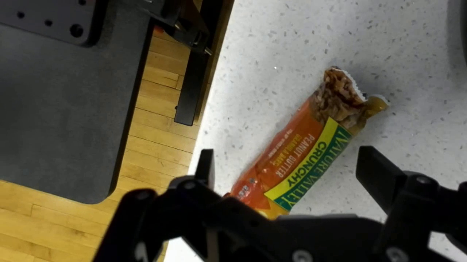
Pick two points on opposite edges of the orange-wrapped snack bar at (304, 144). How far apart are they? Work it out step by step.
Actual span ≈ 3.8 cm
Edge pixels: (284, 128), (329, 164)
Apparent span = √((329 - 284)² + (164 - 128)²) = 58 px
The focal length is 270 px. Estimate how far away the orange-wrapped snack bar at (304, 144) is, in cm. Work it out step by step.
Depth = focal length × actual span / apparent span = 270 × 3.8 / 58 = 17.7 cm
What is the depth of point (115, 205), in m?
1.129
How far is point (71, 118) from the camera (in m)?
0.256
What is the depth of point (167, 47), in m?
1.040
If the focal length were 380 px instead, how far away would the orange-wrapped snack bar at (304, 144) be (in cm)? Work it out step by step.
Depth = focal length × actual span / apparent span = 380 × 3.8 / 58 = 24.9 cm
